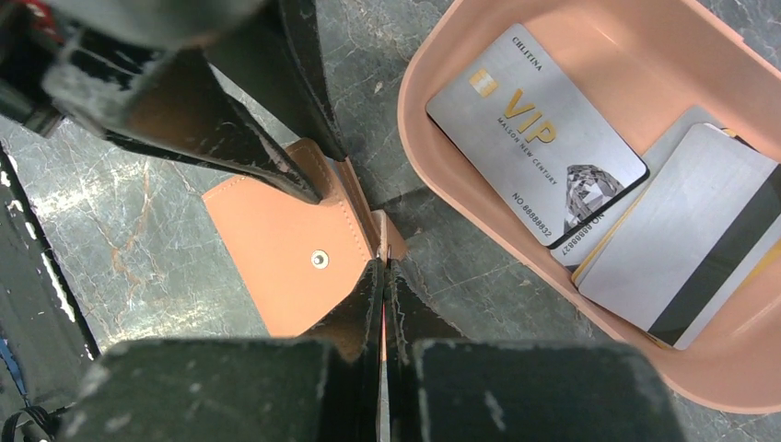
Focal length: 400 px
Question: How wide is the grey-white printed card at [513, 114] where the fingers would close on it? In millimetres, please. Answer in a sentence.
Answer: The width of the grey-white printed card at [513, 114] is 54 mm.

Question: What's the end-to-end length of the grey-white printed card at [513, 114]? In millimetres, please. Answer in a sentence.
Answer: The overall length of the grey-white printed card at [513, 114] works out to 87 mm.

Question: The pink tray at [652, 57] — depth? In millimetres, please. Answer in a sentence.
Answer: In camera coordinates, the pink tray at [652, 57] has a depth of 163 mm.

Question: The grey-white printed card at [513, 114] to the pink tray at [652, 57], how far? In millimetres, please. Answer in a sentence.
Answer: The actual distance between the grey-white printed card at [513, 114] and the pink tray at [652, 57] is close to 59 mm.

